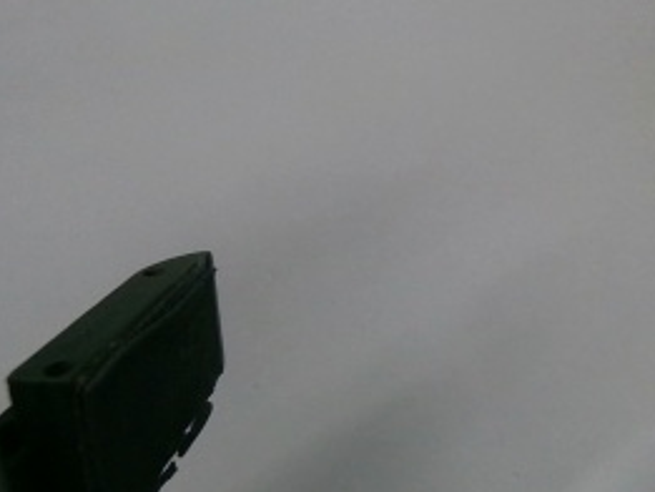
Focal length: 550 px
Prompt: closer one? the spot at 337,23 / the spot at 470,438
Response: spot at 470,438

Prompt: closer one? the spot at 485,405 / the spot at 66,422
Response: spot at 66,422

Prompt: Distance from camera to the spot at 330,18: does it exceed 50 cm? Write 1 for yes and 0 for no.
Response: 0

